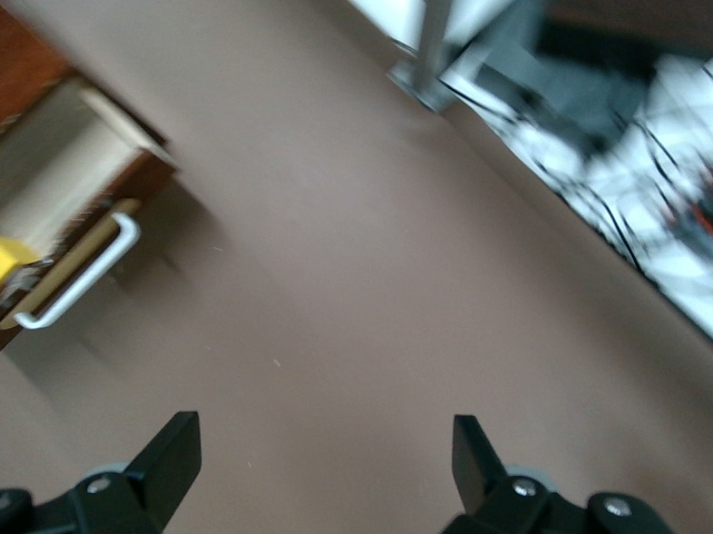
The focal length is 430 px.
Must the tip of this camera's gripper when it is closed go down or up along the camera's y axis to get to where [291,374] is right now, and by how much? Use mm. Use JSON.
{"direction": "down", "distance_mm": 90}

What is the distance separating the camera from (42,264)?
0.44 metres

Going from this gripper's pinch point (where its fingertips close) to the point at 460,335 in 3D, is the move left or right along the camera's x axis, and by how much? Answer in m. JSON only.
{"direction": "right", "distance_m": 0.154}

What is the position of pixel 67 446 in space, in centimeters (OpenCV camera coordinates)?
(-41.8, 25.5, 61.1)

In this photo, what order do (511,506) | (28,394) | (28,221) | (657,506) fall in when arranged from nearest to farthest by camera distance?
(511,506), (28,221), (657,506), (28,394)

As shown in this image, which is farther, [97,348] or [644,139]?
[97,348]

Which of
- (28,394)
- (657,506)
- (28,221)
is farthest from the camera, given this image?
(28,394)

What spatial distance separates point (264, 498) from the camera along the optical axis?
59.5 centimetres

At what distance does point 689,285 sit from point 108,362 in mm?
773

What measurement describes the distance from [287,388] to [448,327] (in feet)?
0.80

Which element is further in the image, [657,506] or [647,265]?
[657,506]

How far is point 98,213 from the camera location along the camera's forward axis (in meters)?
0.45

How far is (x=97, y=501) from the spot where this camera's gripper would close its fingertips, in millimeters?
82

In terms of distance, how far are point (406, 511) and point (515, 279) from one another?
1.166 feet

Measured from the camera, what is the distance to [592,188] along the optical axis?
53.7cm

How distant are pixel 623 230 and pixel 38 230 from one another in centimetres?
71.5

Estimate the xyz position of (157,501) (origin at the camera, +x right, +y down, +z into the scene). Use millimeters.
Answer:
(-56, 64, 118)

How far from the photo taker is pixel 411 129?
0.64 metres

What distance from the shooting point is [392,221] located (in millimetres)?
630

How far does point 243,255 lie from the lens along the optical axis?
0.63 meters

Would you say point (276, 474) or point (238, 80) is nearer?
point (276, 474)

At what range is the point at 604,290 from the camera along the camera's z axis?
60.9 cm

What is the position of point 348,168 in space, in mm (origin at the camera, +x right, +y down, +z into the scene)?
(-17, -149, 640)

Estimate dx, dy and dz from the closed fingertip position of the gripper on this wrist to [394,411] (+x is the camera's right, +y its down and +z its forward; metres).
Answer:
(0.060, 0.139, 0.437)

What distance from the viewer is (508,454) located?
1.934ft

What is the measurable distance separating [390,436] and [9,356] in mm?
567

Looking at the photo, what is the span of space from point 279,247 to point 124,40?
1.377 feet
